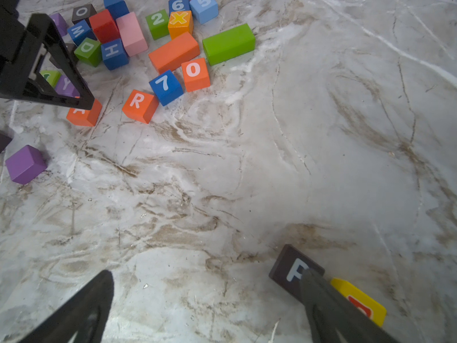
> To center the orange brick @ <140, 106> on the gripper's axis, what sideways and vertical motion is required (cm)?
7.8 centimetres to the left, then 5.1 centimetres up
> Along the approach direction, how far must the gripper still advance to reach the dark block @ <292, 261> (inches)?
about 1.7 inches
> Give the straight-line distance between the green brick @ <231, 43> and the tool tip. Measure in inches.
about 9.4 inches
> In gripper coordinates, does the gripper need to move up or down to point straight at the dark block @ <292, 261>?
down
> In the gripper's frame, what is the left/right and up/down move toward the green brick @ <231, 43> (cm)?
2.7 centimetres to the right, then 11.2 centimetres up
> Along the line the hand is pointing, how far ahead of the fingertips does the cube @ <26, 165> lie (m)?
about 0.128 metres
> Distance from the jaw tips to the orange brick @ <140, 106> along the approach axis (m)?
about 0.162 metres
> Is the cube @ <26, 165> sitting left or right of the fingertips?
left
